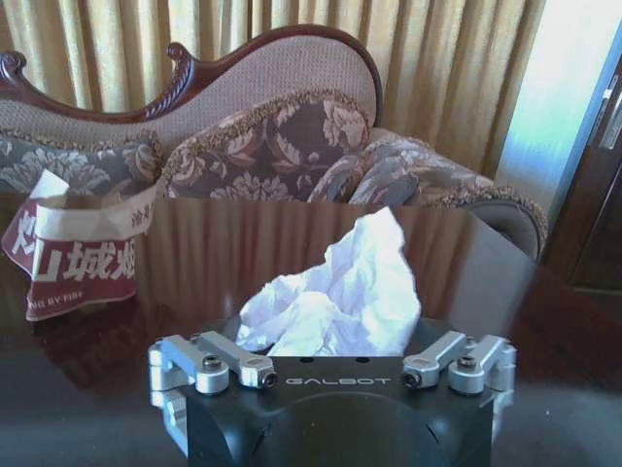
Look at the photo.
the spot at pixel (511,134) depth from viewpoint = 1842 mm
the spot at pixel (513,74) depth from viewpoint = 2125 mm
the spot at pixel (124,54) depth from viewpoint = 1818 mm
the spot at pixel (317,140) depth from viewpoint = 1297 mm
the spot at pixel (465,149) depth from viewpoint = 2300 mm
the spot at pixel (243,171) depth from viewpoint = 1288 mm
